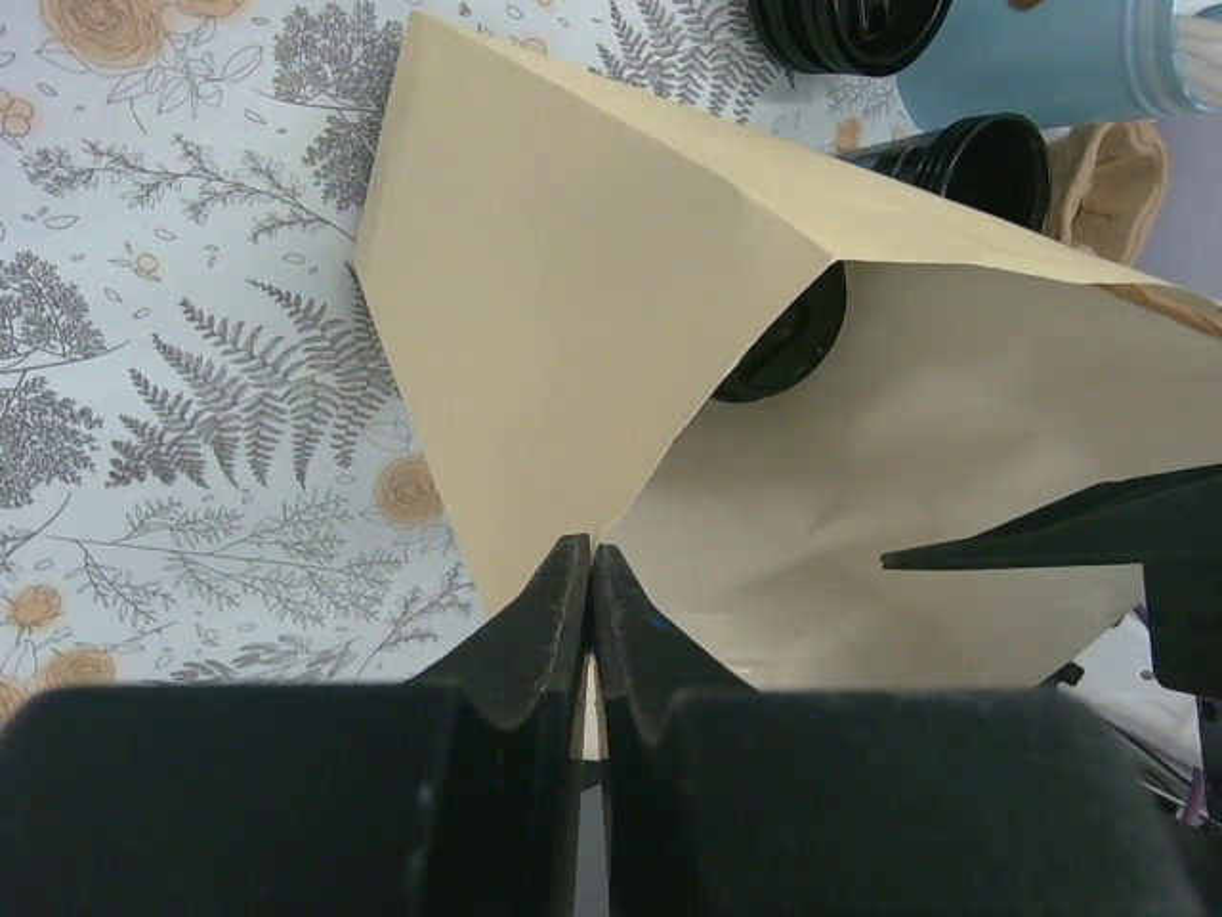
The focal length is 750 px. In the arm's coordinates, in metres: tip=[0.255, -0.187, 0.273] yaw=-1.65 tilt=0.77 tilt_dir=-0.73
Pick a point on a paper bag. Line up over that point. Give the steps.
Paper bag: at (579, 247)
Where the gripper would land: (517, 504)
Error right in the image ≈ 0.019 m
Error up in the image ≈ 0.059 m
Image right, in the arm's axes = (cos(yaw), sin(yaw)) = (cos(-1.65), sin(-1.65)) = (-0.079, -0.997)
Image up, in the arm's axes = (-sin(yaw), cos(yaw)) = (0.997, -0.079)
Move = error right × image right + error up × image up = 0.019 × (-0.079, -0.997) + 0.059 × (0.997, -0.079) = (0.057, -0.024) m
Target = tip + move = (0.255, -0.187) + (0.057, -0.024) = (0.312, -0.211) m
Distance to move = √(0.057² + (-0.024)²) = 0.062 m
Lined up to begin with (within 0.02 m)? 0.062 ≥ 0.02, so no
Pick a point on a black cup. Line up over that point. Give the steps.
Black cup: at (812, 37)
Where the gripper would land: (517, 504)
Error right in the image ≈ 0.231 m
Error up in the image ≈ 0.158 m
Image right, in the arm's axes = (cos(yaw), sin(yaw)) = (cos(-1.65), sin(-1.65)) = (-0.079, -0.997)
Image up, in the arm's axes = (-sin(yaw), cos(yaw)) = (0.997, -0.079)
Move = error right × image right + error up × image up = 0.231 × (-0.079, -0.997) + 0.158 × (0.997, -0.079) = (0.139, -0.243) m
Target = tip + move = (0.255, -0.187) + (0.139, -0.243) = (0.394, -0.430) m
Distance to move = √(0.139² + (-0.243)²) = 0.280 m
Lined up to begin with (within 0.02 m)? 0.280 ≥ 0.02, so no
